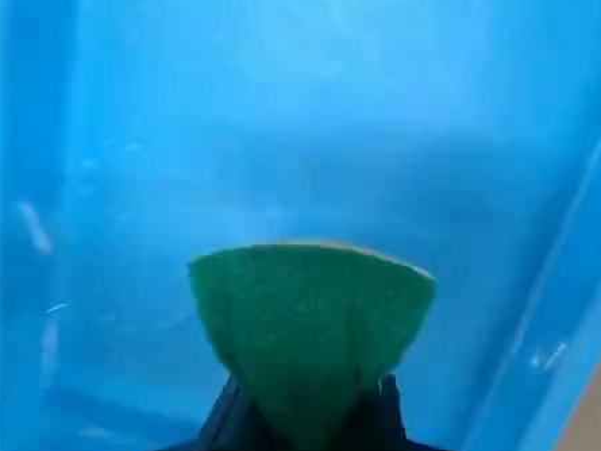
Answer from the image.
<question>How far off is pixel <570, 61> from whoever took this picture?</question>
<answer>I'd estimate 194 millimetres.</answer>
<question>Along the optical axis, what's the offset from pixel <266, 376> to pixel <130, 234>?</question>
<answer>It's 120 millimetres deeper.</answer>
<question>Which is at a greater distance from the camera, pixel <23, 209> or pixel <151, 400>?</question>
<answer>Pixel <151, 400> is further.</answer>
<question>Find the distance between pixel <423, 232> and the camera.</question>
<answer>It's about 223 millimetres away.</answer>
